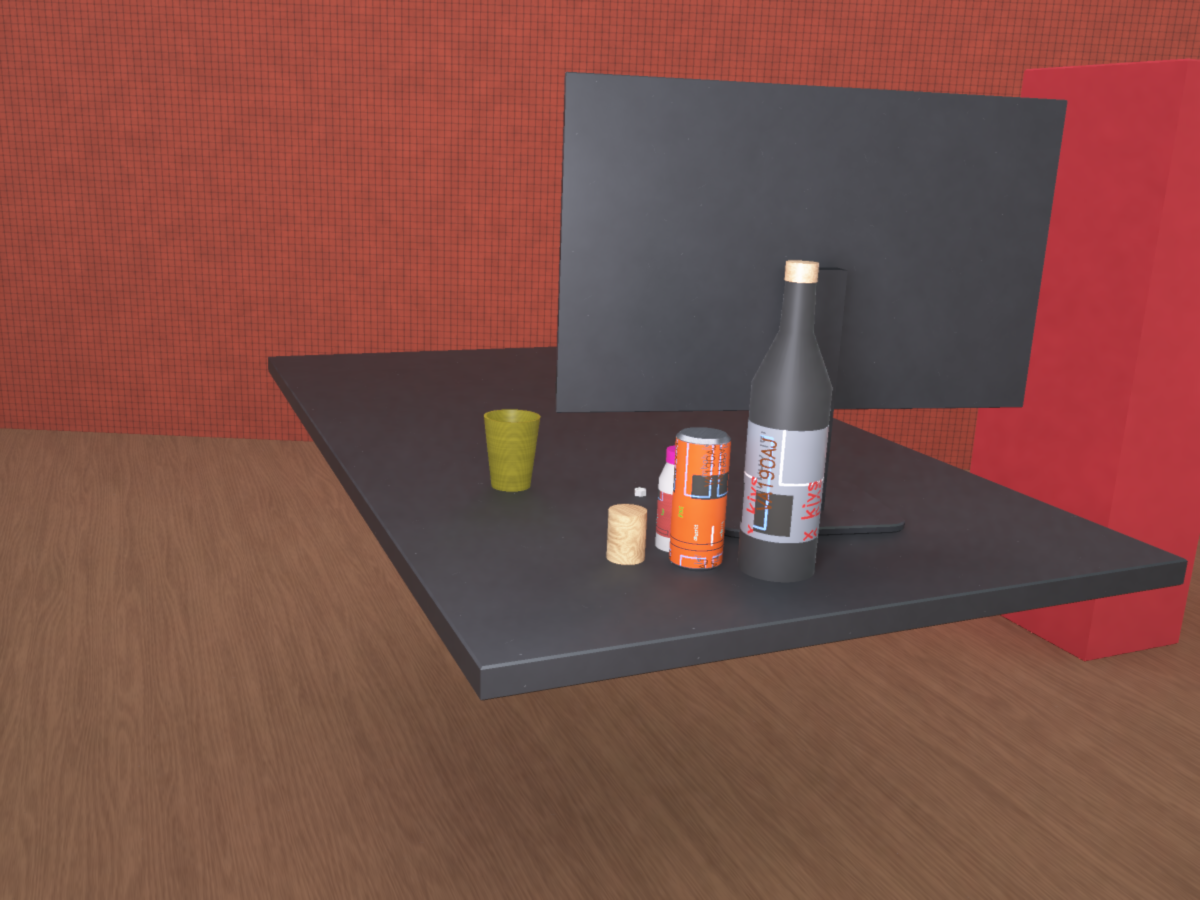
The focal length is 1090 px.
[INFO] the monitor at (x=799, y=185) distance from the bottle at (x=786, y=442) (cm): 31
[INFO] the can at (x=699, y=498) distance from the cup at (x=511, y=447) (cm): 30
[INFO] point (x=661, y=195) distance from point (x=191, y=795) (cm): 139
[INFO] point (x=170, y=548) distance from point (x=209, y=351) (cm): 124
